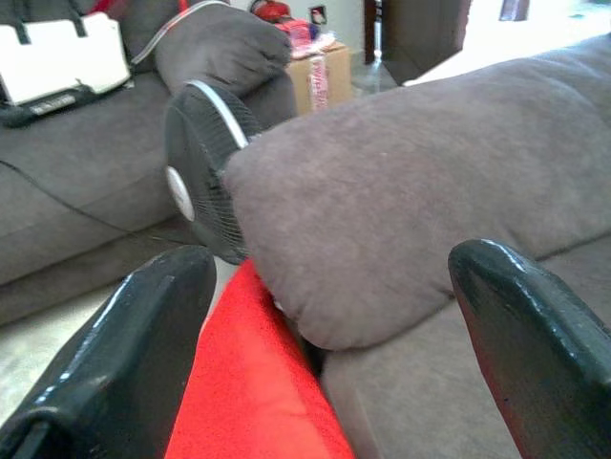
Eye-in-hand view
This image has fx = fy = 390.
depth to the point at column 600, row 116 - 454 mm
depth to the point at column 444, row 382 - 341 mm
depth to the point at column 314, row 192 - 377 mm
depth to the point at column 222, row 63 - 778 mm
